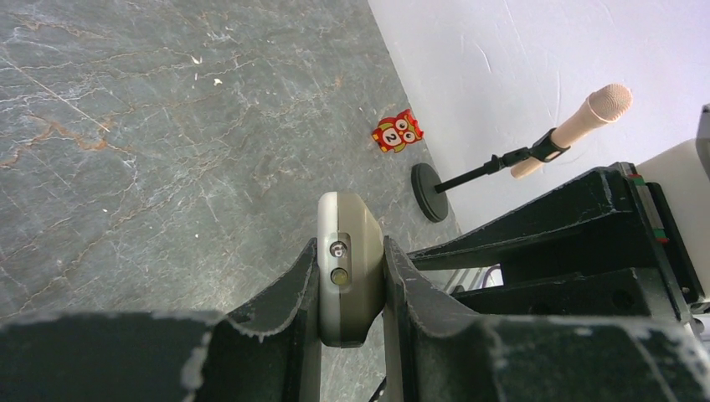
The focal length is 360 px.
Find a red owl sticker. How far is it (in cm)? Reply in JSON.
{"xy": [398, 133], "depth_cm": 55.5}
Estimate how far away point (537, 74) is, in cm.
70.2
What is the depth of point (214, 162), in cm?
30.7
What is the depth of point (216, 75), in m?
0.34
